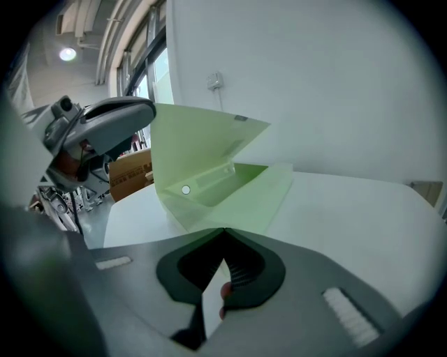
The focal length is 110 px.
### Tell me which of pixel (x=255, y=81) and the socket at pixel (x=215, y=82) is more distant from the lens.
socket at pixel (x=215, y=82)

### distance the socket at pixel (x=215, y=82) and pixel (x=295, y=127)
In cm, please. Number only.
46.1

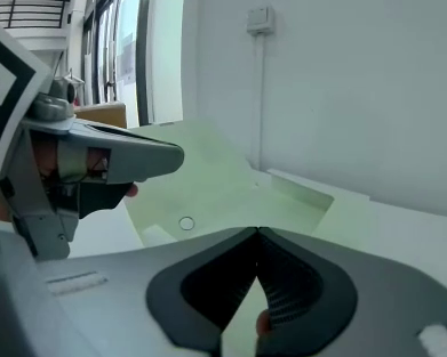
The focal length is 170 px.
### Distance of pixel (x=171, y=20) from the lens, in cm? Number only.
101.6

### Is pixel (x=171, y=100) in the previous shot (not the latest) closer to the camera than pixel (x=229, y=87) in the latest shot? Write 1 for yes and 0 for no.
0

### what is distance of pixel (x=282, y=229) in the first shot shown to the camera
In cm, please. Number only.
19.3

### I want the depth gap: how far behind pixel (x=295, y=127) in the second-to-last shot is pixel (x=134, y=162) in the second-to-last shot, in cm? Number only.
34.9

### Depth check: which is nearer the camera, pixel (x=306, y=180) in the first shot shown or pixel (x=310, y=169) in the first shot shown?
pixel (x=306, y=180) in the first shot shown

